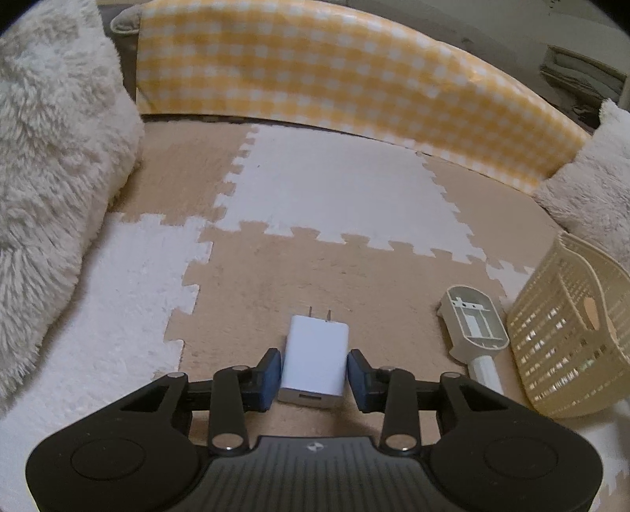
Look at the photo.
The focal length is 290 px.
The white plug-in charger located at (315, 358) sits 5.7 inches from the camera.
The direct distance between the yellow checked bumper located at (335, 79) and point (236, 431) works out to 18.8 inches.
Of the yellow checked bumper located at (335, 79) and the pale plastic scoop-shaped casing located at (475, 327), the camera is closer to the pale plastic scoop-shaped casing.
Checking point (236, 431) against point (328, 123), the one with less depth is point (236, 431).
